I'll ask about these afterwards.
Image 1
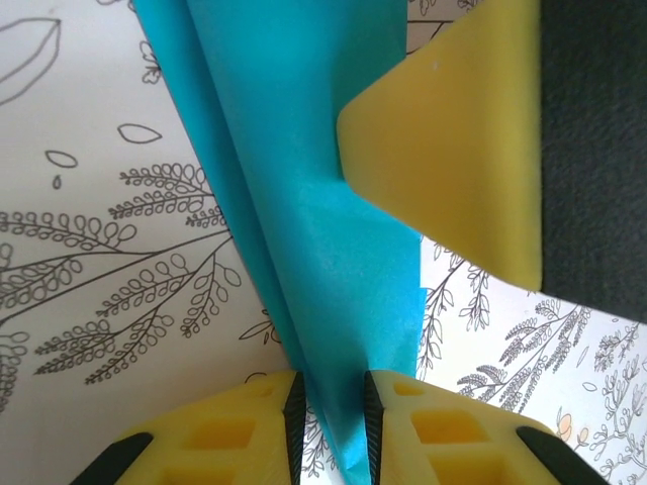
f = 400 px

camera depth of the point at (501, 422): 6.5cm
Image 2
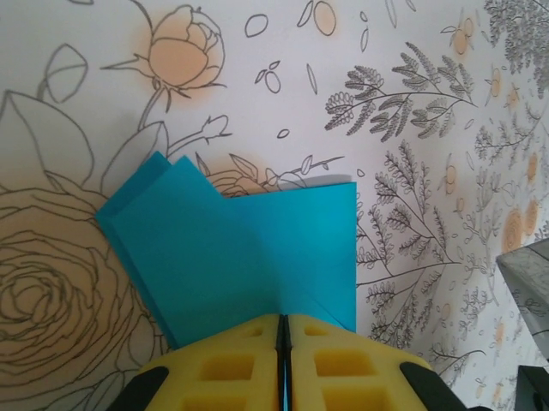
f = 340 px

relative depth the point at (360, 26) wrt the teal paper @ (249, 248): 2.1cm
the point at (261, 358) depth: 6.6cm
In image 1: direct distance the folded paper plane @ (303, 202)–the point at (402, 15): 5.3cm
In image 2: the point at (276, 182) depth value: 9.1cm
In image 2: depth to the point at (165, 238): 7.2cm
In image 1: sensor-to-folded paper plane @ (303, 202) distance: 8.5cm
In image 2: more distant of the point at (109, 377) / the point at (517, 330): The point at (517, 330)
